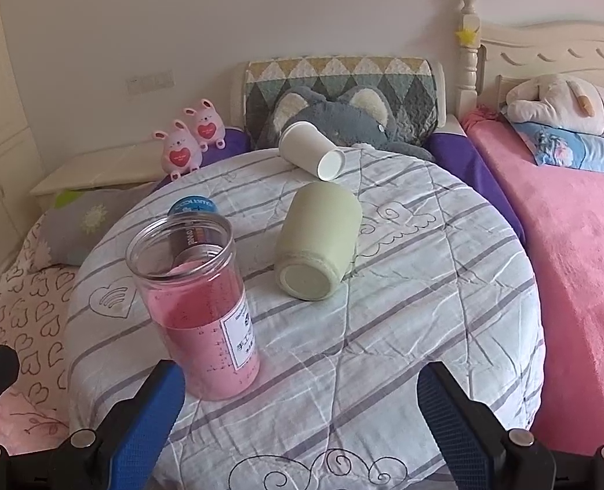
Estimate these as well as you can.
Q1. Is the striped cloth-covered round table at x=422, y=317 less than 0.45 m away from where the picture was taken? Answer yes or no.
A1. yes

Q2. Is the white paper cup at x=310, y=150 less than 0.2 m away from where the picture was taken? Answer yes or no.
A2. no

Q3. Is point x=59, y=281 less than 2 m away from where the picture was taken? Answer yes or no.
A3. yes

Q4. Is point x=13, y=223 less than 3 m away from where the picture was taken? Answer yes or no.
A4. yes

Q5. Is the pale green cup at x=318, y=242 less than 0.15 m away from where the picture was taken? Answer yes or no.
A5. no

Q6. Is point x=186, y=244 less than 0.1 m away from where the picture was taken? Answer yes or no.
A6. no

